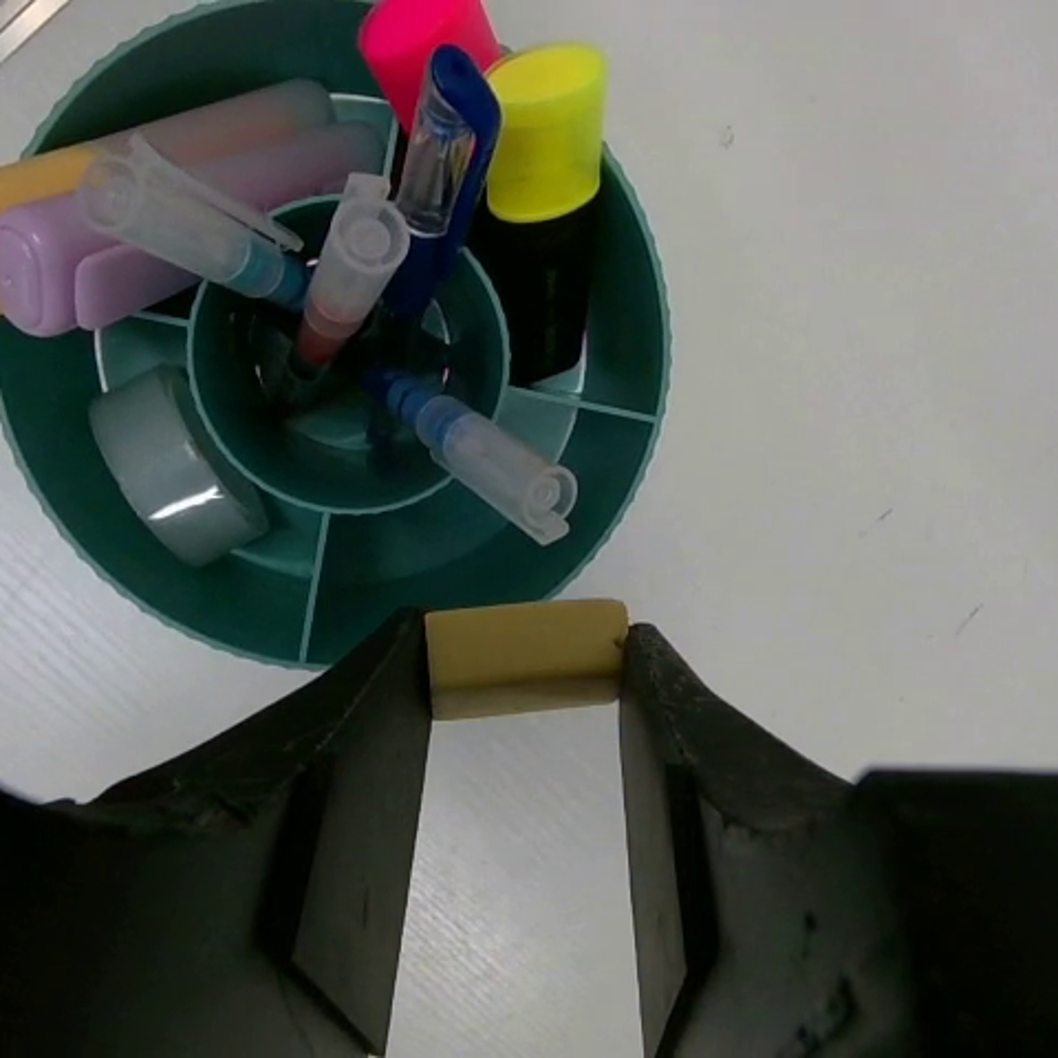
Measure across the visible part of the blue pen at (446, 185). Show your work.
True size: about 1.3 cm
Opposite edges: (401, 174), (478, 193)
Size in pixels = sqrt((478 - 401)^2 + (193 - 174)^2) = 79 px
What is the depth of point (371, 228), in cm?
12.4
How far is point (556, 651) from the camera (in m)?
0.14
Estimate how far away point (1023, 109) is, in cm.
31.7
